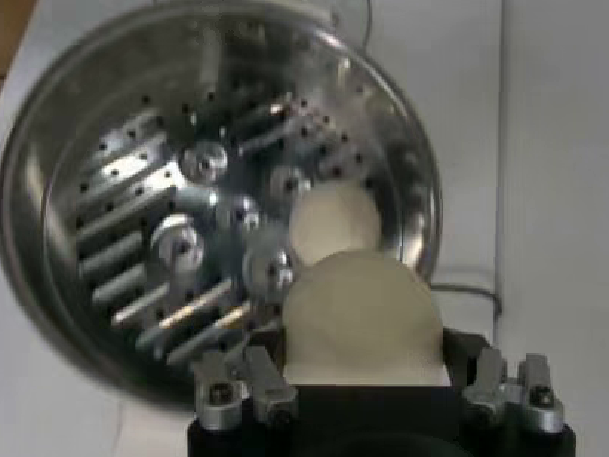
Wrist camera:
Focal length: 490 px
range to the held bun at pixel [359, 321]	0.226 metres
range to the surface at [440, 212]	0.356 metres
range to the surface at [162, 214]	0.392 metres
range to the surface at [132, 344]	0.364 metres
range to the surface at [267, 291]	0.388 metres
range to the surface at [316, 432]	0.146 metres
